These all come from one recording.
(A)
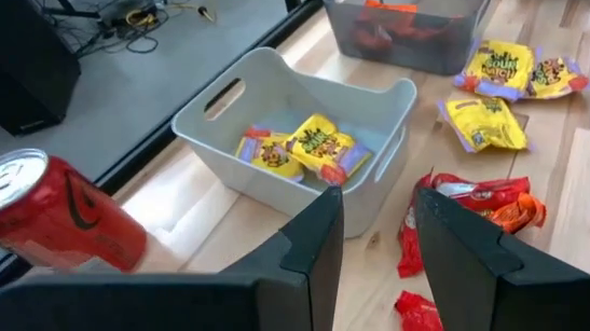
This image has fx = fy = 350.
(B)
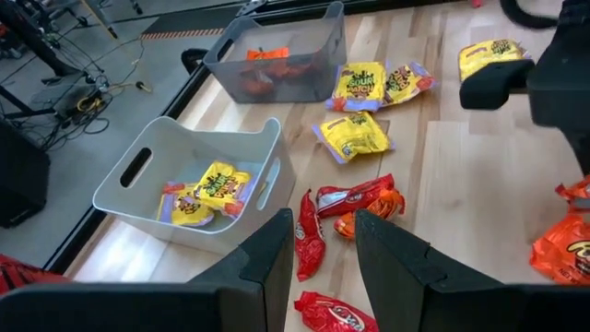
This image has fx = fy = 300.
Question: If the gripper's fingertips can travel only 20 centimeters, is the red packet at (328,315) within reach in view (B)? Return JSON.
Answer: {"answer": true}

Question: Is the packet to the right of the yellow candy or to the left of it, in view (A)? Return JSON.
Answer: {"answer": "left"}

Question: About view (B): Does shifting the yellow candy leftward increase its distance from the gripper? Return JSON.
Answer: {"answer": false}

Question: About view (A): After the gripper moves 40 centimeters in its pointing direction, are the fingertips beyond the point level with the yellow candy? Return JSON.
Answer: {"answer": true}

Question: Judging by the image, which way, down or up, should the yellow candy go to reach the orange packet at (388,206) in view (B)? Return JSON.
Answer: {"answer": "down"}

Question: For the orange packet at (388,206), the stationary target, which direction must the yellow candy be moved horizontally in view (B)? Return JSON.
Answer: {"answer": "left"}

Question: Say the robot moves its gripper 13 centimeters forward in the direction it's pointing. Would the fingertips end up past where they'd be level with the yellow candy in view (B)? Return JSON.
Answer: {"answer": false}

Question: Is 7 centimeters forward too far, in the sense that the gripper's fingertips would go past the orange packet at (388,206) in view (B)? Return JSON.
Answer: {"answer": false}

